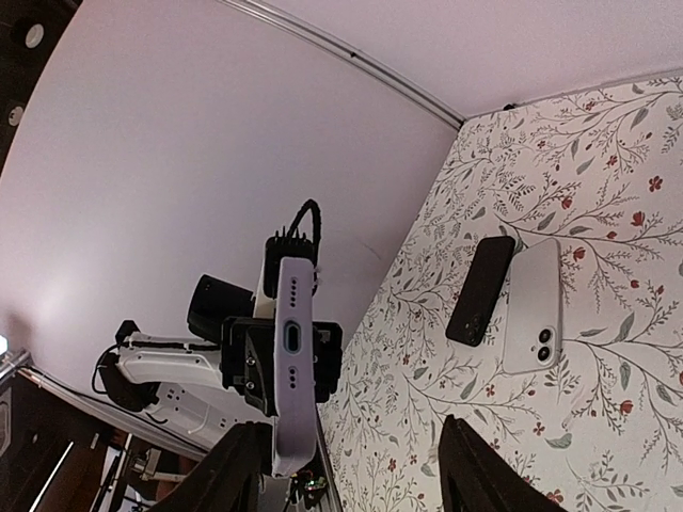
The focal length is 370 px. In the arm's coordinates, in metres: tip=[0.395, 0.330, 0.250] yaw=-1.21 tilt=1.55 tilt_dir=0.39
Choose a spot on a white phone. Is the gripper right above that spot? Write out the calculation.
White phone: at (531, 347)
Going straight down, the gripper lands at: (648, 488)
Offset right in the picture ≈ -0.024 m
Offset up in the picture ≈ 0.180 m
Picture right, in the arm's axes = (cos(yaw), sin(yaw)) = (cos(-1.21), sin(-1.21)) = (0.353, -0.936)
Picture up, in the arm's axes = (-sin(yaw), cos(yaw)) = (0.936, 0.353)
Move = offset right × picture right + offset up × picture up = -0.024 × (0.353, -0.936) + 0.180 × (0.936, 0.353) = (0.160, 0.086) m
Goal = tip + move = (0.395, 0.330) + (0.160, 0.086) = (0.555, 0.416) m
Length of the move = √(0.160² + 0.086²) = 0.182 m
Lined up (within 0.02 m)? 0.182 ≥ 0.02, so no
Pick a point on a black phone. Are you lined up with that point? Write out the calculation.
Black phone: at (485, 280)
Going straight down, the gripper lands at: (648, 488)
Offset right in the picture ≈ -0.029 m
Offset up in the picture ≈ 0.312 m
Picture right, in the arm's axes = (cos(yaw), sin(yaw)) = (cos(-1.21), sin(-1.21)) = (0.353, -0.936)
Picture up, in the arm's axes = (-sin(yaw), cos(yaw)) = (0.936, 0.353)
Move = offset right × picture right + offset up × picture up = -0.029 × (0.353, -0.936) + 0.312 × (0.936, 0.353) = (0.282, 0.137) m
Goal = tip + move = (0.395, 0.330) + (0.282, 0.137) = (0.677, 0.467) m
Length of the move = √(0.282² + 0.137²) = 0.314 m
Lined up (within 0.02 m)? 0.314 ≥ 0.02, so no
